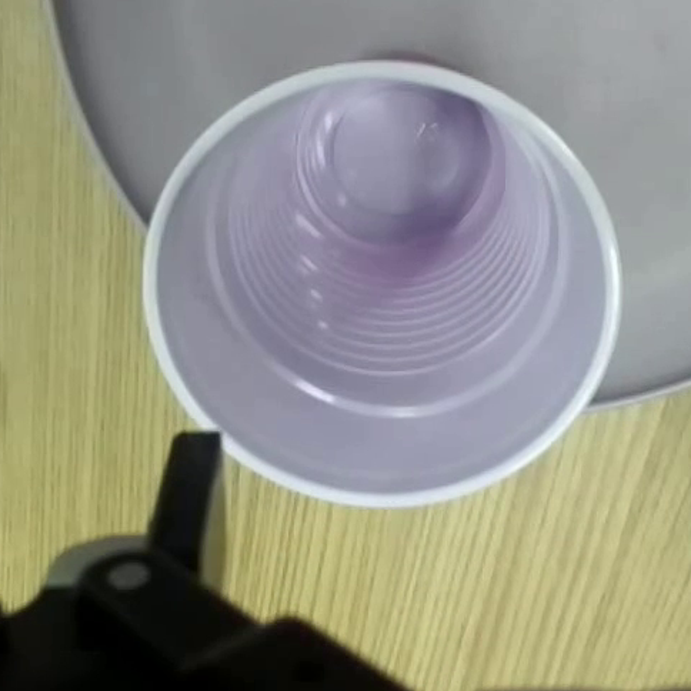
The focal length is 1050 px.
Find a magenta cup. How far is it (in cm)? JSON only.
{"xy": [379, 273], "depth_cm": 30.3}
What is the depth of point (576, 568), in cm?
36.1
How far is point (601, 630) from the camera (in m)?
0.370
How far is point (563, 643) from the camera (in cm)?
37.4
